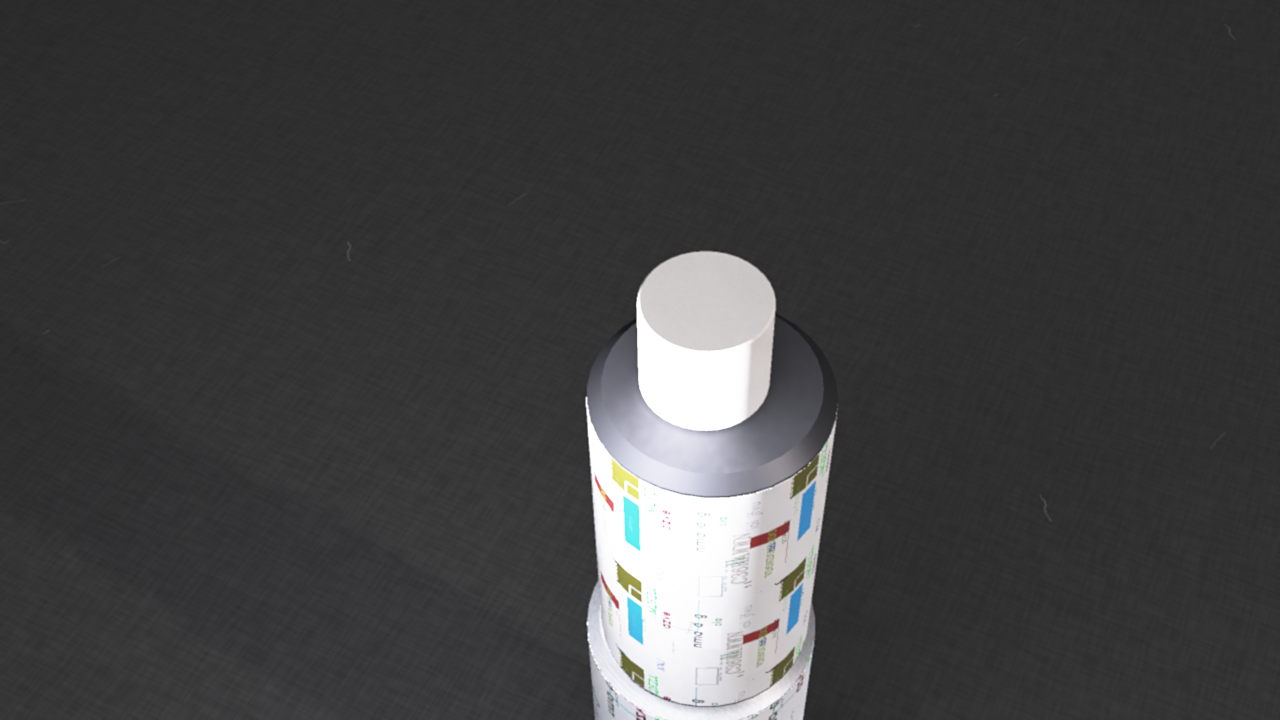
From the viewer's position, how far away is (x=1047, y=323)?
2.652 ft

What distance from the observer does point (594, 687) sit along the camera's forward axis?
0.512 m

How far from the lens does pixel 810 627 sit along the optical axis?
494 millimetres

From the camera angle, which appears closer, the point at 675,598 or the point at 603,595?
the point at 675,598

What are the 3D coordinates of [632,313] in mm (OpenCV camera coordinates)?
(-4, -25, 817)

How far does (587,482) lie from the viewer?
2.454 feet

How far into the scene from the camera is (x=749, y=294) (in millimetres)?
377

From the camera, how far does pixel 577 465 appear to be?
754 mm

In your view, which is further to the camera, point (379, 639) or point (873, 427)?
point (873, 427)

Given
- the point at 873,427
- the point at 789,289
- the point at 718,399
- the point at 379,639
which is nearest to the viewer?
the point at 718,399

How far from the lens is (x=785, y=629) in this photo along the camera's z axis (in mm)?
451

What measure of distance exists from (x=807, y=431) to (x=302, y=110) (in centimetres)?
61.3

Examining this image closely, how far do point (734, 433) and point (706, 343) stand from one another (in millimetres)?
32

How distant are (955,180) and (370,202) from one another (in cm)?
33.5

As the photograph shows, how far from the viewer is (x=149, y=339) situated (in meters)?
0.811

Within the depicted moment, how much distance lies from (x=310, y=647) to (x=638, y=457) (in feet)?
1.169

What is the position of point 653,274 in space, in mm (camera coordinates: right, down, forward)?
(3, -21, 382)
